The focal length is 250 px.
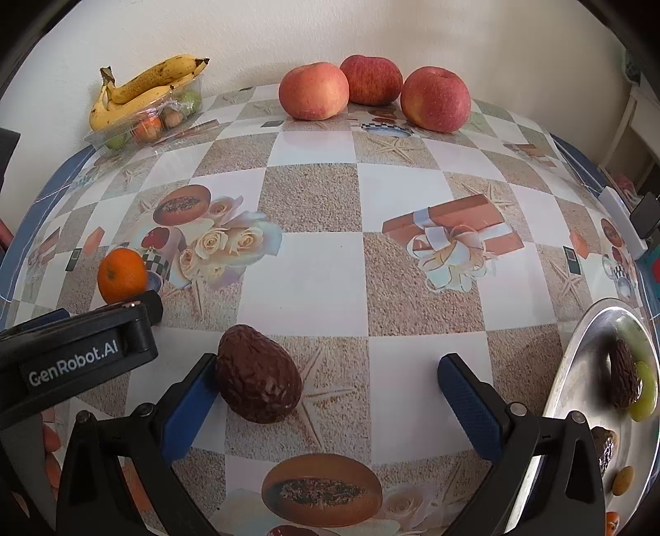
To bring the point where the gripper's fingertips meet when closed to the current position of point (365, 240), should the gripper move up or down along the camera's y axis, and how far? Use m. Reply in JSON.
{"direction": "up", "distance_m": 0.061}

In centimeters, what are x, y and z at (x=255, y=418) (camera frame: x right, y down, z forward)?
(-2.8, 5.1, 8.4)

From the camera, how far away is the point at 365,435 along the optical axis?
9.7 cm

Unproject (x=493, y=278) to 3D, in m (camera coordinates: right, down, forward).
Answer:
(0.100, -0.003, 0.131)

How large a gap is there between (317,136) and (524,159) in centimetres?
24.1

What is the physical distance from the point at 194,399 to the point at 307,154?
0.179 metres

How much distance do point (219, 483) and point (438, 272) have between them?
158mm

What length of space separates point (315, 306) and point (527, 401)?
13.2 centimetres

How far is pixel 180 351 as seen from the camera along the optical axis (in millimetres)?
115

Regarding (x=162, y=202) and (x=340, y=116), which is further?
(x=340, y=116)

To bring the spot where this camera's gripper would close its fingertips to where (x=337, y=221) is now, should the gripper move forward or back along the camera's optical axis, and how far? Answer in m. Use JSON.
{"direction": "forward", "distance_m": 0.020}

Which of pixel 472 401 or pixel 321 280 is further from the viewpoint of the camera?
pixel 321 280

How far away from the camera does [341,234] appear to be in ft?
0.476

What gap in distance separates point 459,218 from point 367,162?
0.258 ft

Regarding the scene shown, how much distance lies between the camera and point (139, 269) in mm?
120

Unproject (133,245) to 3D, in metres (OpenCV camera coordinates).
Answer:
(-0.146, -0.028, 0.147)

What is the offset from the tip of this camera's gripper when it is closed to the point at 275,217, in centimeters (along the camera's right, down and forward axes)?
(-3.5, -7.8, 2.3)

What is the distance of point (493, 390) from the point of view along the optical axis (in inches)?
2.87

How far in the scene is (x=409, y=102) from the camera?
199mm

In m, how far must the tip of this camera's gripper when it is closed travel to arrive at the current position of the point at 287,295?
0.038

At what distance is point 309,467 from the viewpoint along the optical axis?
0.293 feet

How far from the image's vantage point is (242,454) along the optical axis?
3.59 inches

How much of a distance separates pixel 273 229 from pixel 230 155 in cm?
10.1

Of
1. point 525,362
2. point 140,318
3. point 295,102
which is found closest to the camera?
point 140,318

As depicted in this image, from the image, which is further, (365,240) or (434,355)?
(365,240)

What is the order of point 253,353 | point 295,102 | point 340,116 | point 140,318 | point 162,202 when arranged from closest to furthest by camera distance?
1. point 140,318
2. point 253,353
3. point 162,202
4. point 295,102
5. point 340,116

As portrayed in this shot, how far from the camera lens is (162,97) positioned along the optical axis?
195mm
